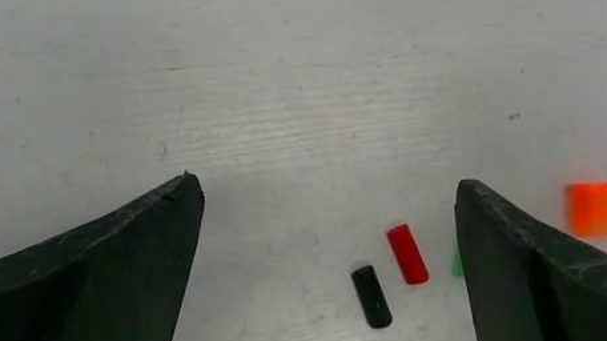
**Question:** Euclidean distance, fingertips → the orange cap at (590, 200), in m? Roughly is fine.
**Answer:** About 0.21 m.

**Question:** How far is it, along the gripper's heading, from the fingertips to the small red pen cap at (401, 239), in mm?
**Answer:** About 48 mm.

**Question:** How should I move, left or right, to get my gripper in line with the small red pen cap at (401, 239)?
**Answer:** Right.

